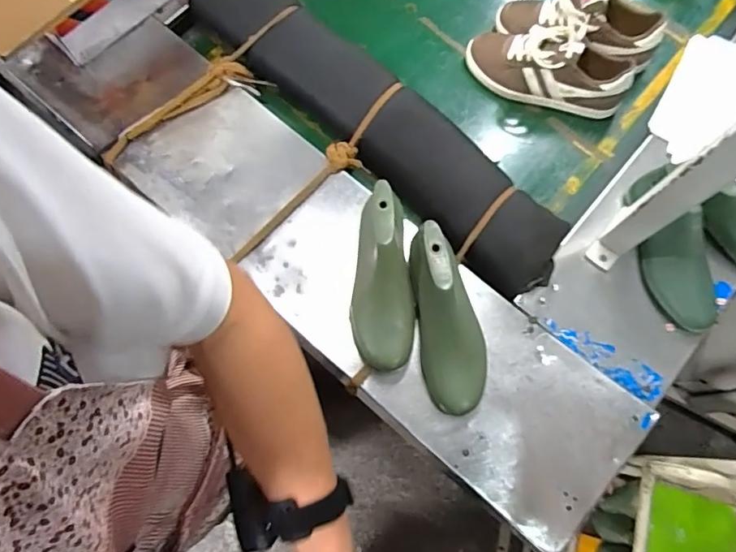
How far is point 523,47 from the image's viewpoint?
2.659 ft

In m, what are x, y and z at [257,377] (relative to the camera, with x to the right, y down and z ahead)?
(-0.079, 0.073, 0.357)

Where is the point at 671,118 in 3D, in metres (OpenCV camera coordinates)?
(0.496, -0.256, 0.798)

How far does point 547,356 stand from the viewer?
2.273ft

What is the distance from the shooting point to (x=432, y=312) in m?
0.645

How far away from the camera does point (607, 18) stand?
0.799 m

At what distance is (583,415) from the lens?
657 millimetres

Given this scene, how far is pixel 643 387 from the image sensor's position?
67.9cm

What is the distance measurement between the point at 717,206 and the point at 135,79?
94.7 centimetres

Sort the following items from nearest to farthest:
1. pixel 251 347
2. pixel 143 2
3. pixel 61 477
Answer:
pixel 61 477, pixel 251 347, pixel 143 2

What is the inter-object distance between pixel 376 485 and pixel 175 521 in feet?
2.988

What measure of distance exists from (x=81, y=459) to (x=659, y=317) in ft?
2.407

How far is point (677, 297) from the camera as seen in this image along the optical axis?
2.251 ft

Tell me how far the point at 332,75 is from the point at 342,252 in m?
0.307

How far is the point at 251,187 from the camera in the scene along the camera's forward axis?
78.6 centimetres

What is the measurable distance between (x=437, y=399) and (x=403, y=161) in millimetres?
364

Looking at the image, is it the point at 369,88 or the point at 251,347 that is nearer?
the point at 251,347

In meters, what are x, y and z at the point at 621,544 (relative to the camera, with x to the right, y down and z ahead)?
(0.416, 0.440, 0.797)

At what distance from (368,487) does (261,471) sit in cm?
100.0

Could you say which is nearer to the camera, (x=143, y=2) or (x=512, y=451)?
(x=512, y=451)

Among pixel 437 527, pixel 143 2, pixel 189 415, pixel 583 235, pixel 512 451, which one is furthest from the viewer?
pixel 437 527

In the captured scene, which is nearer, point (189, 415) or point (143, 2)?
point (189, 415)

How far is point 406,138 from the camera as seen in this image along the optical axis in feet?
2.540
